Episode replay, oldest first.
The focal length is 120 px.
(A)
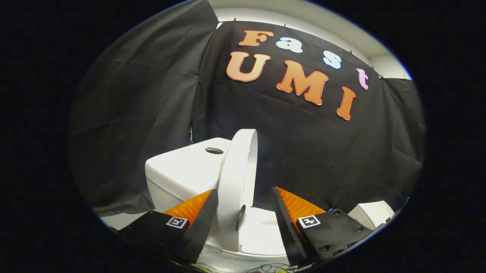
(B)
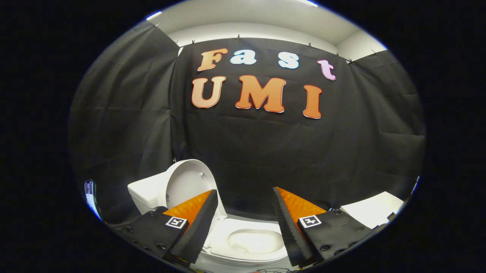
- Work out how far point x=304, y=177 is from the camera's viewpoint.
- Close to 94.7 centimeters.
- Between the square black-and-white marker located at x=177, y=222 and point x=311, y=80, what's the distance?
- 123.9 centimeters
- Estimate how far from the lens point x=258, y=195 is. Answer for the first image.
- It's roughly 104.6 centimeters from the lens.
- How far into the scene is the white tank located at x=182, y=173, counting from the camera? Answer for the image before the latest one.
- Around 18.9 centimeters.
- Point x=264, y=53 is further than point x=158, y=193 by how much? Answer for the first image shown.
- Approximately 62.1 centimeters.
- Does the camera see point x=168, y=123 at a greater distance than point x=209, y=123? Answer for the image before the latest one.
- No.
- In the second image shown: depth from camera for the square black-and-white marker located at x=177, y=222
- Somewhere near 6.2 centimeters.
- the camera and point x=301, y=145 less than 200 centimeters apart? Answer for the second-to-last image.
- Yes.
